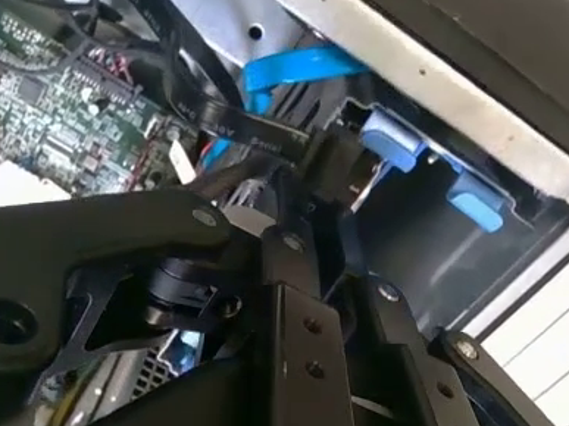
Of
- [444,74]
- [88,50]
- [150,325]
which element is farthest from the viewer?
[88,50]

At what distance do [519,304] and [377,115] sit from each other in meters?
0.069

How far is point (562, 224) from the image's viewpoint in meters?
0.157

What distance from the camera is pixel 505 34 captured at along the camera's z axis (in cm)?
12.9

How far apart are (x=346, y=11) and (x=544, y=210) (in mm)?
80

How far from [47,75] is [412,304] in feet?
0.691

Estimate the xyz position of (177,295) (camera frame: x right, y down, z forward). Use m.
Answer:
(-0.020, 0.016, 0.110)

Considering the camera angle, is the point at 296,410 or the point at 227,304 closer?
the point at 296,410

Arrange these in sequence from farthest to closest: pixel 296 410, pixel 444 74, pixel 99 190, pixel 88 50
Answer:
pixel 99 190 → pixel 88 50 → pixel 444 74 → pixel 296 410

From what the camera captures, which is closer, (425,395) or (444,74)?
(425,395)

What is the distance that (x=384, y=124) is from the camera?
0.154 metres

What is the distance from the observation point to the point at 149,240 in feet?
0.325

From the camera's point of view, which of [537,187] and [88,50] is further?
[88,50]

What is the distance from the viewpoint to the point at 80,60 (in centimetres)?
28.6

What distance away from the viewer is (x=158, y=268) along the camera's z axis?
105 millimetres

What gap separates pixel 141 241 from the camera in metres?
0.098

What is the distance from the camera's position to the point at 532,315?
37.0 cm

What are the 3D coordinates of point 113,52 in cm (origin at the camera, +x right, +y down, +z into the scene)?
(-8.0, -7.6, 27.7)

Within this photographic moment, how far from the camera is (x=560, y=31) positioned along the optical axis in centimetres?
12.9

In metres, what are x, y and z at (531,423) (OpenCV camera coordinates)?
(0.044, 0.038, 0.102)

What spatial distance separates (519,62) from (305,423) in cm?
9.8

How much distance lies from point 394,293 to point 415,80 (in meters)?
0.049

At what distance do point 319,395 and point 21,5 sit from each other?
0.275m
